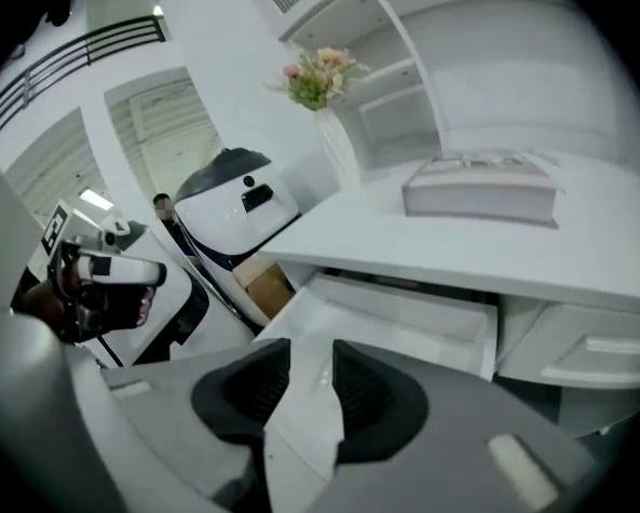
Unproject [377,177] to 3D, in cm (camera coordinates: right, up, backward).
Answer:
(16.1, 22.0, -42.1)

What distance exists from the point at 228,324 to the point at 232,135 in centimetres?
138.5

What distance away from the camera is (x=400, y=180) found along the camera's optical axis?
0.319 metres

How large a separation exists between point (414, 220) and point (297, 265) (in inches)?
10.30

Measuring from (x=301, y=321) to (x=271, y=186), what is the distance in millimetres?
649

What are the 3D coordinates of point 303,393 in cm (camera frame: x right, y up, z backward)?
(-2.7, -25.0, -24.3)

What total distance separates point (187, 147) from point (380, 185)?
409.3 cm

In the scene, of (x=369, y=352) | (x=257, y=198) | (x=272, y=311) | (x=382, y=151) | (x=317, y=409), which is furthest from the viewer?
(x=257, y=198)

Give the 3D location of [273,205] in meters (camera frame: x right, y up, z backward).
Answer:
(-0.224, 0.248, -0.756)

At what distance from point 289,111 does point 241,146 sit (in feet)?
1.951

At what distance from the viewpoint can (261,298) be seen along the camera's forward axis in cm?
43.5

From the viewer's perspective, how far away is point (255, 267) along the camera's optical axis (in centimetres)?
46.3

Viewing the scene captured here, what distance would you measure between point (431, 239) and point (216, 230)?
0.723 meters

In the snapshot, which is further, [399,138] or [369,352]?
[399,138]

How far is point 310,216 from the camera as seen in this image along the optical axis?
0.362 metres

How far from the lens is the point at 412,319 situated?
0.256 m

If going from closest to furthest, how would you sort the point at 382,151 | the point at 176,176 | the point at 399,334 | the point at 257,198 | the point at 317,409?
the point at 317,409 < the point at 399,334 < the point at 382,151 < the point at 257,198 < the point at 176,176

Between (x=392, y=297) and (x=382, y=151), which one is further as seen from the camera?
(x=382, y=151)

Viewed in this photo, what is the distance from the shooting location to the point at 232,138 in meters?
1.065

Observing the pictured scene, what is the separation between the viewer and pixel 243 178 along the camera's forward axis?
626 millimetres

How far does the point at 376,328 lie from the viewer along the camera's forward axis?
0.300 meters

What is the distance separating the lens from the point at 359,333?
306 mm

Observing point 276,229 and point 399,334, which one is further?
point 276,229
